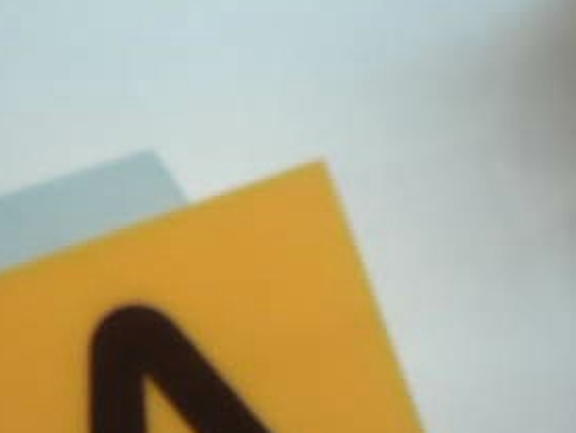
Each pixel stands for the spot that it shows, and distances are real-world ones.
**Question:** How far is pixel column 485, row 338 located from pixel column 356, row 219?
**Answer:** Approx. 0.03m.

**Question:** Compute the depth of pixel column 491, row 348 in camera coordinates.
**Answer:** Approx. 0.16m.

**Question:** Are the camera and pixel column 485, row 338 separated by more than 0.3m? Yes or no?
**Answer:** No.

